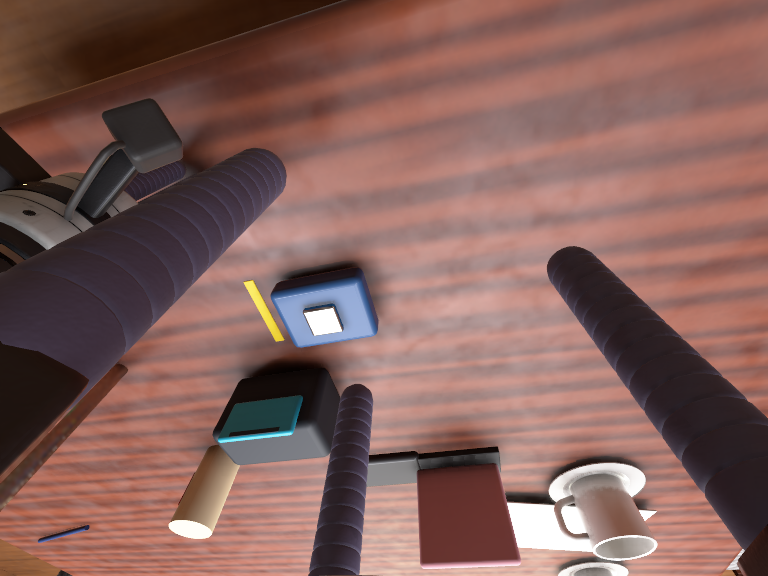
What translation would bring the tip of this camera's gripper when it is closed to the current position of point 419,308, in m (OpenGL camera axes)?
(0.035, -0.024, -0.239)

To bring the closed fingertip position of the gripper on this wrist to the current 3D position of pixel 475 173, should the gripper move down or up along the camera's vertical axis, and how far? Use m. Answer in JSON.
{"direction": "up", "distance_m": 0.102}

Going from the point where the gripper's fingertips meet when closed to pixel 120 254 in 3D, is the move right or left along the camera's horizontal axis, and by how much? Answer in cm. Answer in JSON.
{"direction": "left", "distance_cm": 4.3}

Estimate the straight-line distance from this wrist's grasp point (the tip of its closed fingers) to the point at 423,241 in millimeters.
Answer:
202

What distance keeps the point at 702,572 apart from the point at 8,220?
1.26 metres

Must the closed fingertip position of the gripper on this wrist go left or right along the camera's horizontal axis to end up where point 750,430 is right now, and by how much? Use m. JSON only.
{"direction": "right", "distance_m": 0.059}

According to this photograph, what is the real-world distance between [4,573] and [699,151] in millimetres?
5885

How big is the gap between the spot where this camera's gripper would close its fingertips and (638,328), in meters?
0.08

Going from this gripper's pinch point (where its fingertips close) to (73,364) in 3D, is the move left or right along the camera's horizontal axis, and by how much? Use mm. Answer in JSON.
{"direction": "left", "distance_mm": 41}

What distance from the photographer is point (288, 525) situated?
0.70 metres

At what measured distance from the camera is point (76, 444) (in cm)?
56.6

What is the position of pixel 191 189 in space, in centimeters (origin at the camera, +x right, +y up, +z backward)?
(-4.0, 2.0, -6.9)

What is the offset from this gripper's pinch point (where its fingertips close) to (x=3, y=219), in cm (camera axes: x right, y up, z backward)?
(-17.4, 3.0, -0.7)

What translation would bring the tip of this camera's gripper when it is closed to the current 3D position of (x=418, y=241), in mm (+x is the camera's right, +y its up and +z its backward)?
(29, 47, -193)

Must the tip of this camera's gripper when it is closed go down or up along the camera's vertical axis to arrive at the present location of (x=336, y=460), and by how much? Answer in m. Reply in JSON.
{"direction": "down", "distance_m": 0.071}

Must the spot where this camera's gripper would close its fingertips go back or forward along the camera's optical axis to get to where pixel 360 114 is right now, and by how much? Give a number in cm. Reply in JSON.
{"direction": "forward", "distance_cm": 13.3}

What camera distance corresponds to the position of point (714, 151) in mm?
278

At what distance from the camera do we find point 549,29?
0.24m

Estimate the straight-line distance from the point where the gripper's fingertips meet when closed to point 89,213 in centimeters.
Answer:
16.7

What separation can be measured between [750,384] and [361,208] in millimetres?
538
